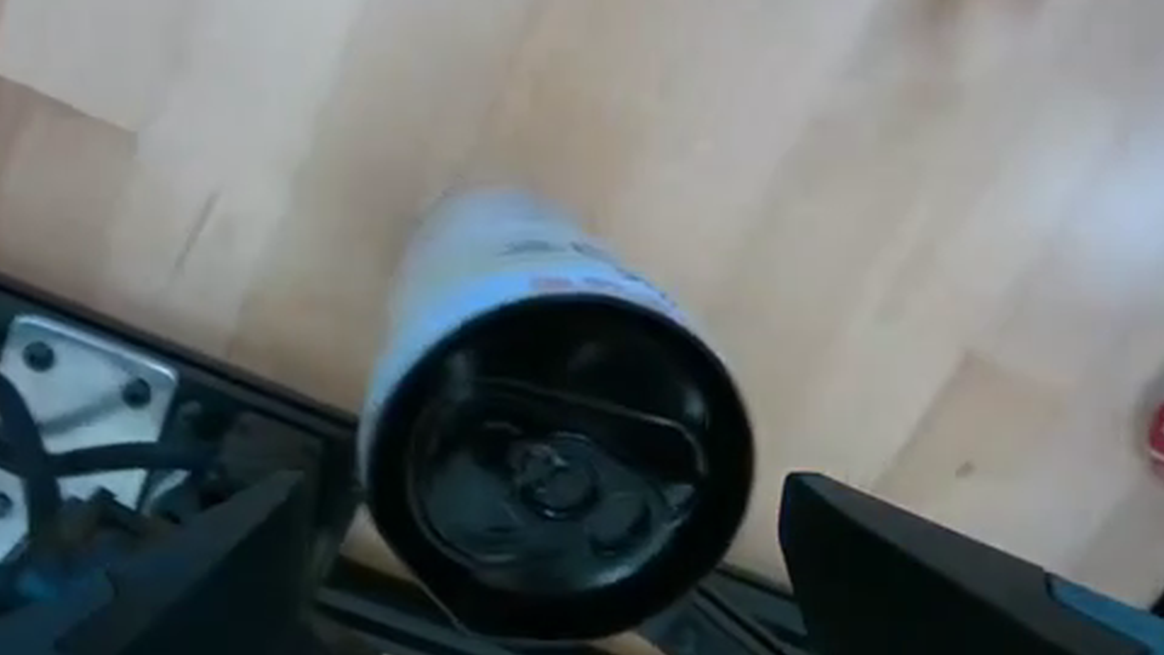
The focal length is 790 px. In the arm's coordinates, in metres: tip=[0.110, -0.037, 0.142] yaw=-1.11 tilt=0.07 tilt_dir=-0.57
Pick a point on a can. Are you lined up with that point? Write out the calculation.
Can: pixel (554, 430)
Spot straight below the gripper: (538, 498)
Gap right in the image ≈ 0.002 m
Gap up in the image ≈ 0.010 m
Image right, in the arm's axes = (cos(yaw), sin(yaw)) = (cos(-1.11), sin(-1.11)) = (0.445, -0.896)
Image up, in the arm's axes = (-sin(yaw), cos(yaw)) = (0.896, 0.445)
Move = gap right × image right + gap up × image up = 0.002 × (0.445, -0.896) + 0.010 × (0.896, 0.445) = (0.010, 0.003) m
Goal = tip + move = (0.110, -0.037) + (0.010, 0.003) = (0.120, -0.034) m
Distance to move = √(0.010² + 0.003²) = 0.010 m
Lined up (within 0.02 m)? 0.010 < 0.02, so yes
